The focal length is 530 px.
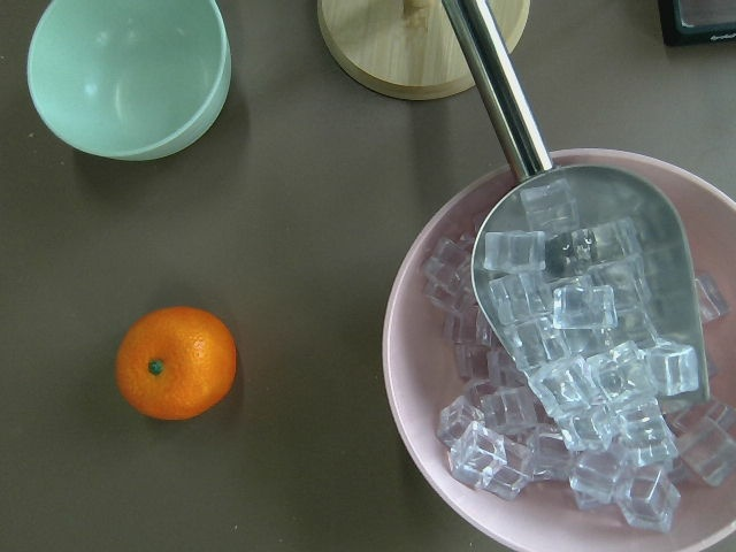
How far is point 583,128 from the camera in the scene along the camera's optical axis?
0.363m

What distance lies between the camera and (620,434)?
0.259m

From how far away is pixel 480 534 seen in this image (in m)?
0.339

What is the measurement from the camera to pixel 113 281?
0.385 meters

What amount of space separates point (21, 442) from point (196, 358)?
0.557 ft

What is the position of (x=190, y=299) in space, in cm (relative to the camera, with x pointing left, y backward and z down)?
(12.7, -37.7, 1.8)

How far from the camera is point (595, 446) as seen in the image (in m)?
0.261

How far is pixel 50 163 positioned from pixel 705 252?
44.4 centimetres

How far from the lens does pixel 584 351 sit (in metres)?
0.263

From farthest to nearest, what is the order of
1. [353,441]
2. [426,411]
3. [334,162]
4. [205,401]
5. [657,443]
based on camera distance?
[334,162] > [353,441] > [205,401] > [426,411] > [657,443]

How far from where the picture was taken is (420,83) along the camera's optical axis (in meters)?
0.367

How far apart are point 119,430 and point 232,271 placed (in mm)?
136

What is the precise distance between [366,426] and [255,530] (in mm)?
101

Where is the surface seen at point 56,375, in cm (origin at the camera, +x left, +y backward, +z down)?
(22.4, -38.1, 7.3)

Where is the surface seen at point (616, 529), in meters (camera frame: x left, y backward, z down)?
(-0.125, -0.269, 0.129)

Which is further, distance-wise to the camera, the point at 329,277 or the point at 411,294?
the point at 329,277

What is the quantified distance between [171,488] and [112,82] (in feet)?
0.949

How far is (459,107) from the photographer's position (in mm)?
374

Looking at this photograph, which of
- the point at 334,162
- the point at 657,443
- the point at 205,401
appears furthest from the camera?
the point at 334,162

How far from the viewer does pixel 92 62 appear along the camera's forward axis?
37.5 cm

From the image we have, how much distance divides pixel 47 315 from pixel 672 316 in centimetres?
40.2

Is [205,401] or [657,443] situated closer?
[657,443]

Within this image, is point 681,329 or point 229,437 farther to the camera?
point 229,437
